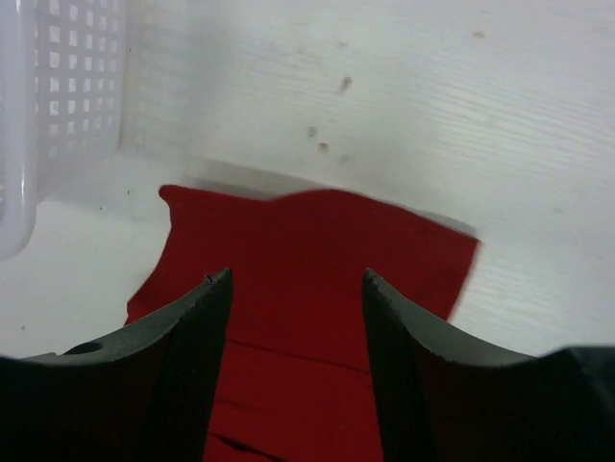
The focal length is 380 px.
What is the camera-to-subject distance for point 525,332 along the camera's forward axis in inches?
8.84

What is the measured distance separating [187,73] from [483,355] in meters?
0.229

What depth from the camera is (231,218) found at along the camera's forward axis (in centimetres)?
24.0

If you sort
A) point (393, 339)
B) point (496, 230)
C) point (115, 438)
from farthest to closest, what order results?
1. point (496, 230)
2. point (393, 339)
3. point (115, 438)

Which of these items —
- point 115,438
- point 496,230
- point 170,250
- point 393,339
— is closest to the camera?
point 115,438

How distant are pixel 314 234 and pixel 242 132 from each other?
3.04 inches

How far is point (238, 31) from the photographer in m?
0.215

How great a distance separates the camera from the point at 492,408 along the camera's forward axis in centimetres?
4.7

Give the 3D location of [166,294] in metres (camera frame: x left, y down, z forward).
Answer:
(0.108, 0.044, 0.273)

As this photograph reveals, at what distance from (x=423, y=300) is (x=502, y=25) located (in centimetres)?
15.3

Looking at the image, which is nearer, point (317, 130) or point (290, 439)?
point (317, 130)

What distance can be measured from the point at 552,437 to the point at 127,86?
27.1cm

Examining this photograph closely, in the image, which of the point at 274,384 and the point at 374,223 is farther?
the point at 274,384

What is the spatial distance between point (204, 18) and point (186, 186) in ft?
0.334

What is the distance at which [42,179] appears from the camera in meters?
0.176

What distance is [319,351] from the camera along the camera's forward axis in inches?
10.17

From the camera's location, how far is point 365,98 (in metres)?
0.209

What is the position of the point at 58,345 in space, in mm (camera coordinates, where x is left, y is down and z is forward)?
(224, 97, 325)

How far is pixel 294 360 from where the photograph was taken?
26.6 centimetres

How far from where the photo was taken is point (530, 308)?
8.65 inches

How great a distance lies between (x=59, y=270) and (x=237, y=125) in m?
0.198

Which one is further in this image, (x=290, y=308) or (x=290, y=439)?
(x=290, y=439)

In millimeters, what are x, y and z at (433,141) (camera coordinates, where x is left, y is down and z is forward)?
(-66, -51, 207)
